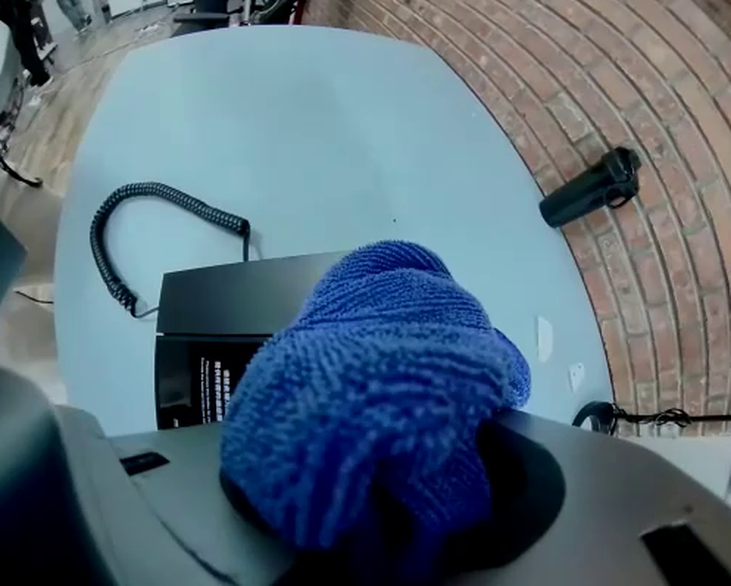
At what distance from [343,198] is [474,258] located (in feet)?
0.587

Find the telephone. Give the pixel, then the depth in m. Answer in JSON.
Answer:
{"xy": [233, 321], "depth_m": 0.126}

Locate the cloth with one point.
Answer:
(380, 380)

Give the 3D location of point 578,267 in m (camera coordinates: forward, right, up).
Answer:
(0.356, 0.460, 0.053)

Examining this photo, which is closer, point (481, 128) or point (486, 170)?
point (486, 170)

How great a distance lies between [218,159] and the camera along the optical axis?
0.661ft

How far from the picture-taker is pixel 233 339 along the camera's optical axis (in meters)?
0.123

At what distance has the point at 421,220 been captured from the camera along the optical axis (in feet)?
0.834

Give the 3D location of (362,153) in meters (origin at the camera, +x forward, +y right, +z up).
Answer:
(0.255, -0.007, 0.176)

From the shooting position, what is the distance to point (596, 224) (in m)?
0.295

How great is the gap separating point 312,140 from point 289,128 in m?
0.035

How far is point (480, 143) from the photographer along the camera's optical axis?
34.8 centimetres

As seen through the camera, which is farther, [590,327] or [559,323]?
[590,327]

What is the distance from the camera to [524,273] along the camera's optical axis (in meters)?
0.290

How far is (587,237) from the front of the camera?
0.321 meters

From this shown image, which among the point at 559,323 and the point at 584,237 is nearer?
the point at 559,323

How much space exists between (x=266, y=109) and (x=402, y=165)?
0.197 meters

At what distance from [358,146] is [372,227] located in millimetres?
121

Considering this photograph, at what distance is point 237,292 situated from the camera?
0.428 ft
